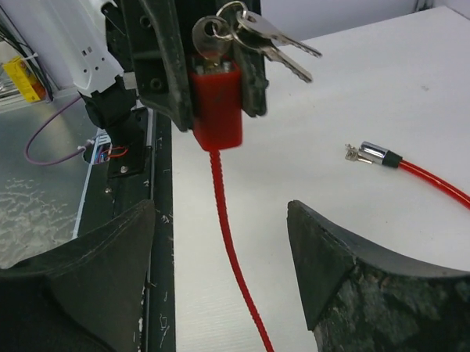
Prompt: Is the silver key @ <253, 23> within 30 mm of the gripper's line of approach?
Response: no

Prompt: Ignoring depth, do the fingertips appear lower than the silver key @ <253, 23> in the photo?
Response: yes

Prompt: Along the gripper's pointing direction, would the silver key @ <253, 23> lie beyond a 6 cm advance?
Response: no

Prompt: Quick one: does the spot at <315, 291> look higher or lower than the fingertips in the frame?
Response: lower

